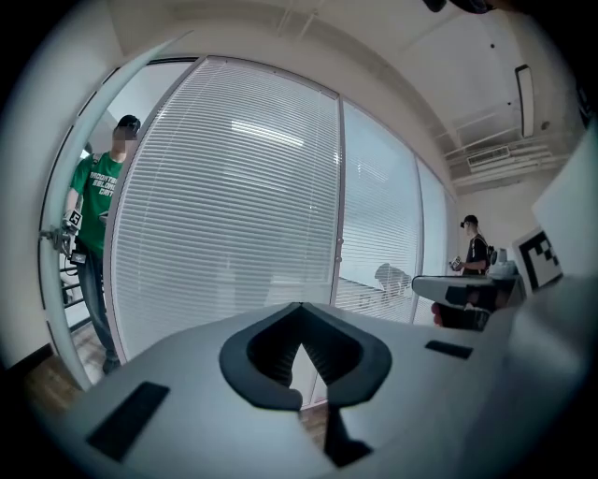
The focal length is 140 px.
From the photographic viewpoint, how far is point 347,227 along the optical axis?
74.3cm

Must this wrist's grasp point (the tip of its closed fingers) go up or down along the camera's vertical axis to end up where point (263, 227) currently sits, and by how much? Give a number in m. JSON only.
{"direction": "up", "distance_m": 0.098}

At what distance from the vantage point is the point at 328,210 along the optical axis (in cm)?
70.6

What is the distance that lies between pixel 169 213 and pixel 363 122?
55.23 inches

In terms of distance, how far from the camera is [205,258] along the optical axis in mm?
485

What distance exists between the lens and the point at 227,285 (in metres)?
0.512

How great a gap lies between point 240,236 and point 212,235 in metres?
0.111

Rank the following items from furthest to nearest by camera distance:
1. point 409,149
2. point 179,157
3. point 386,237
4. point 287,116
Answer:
1. point 409,149
2. point 386,237
3. point 287,116
4. point 179,157

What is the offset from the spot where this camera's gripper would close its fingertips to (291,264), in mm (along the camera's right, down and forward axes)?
(-44, 63, 510)

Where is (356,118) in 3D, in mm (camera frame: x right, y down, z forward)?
(446, -934, 854)

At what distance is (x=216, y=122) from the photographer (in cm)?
49.8

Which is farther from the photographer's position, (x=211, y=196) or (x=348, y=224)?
(x=348, y=224)

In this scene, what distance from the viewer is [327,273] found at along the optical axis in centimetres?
68.7

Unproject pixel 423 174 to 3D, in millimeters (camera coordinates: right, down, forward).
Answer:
(1447, -742, 1235)

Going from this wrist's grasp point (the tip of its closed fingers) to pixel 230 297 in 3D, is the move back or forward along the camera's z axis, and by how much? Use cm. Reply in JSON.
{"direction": "forward", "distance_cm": 40.2}

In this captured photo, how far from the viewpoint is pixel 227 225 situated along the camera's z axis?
0.524 meters

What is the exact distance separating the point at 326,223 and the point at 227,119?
72.0 centimetres

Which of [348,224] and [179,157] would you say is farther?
[348,224]

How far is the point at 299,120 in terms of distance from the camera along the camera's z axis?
2.187ft

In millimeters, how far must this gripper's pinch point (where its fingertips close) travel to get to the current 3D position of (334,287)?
644

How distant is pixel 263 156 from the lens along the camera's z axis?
586 mm

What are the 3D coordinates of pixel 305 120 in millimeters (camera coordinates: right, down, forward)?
(35, -691, 682)

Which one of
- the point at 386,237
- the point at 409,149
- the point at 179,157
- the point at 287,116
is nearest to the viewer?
the point at 179,157

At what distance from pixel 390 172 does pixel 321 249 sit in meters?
0.877

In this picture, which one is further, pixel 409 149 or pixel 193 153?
pixel 409 149

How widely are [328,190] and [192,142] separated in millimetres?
696

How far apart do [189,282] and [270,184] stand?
0.527 metres
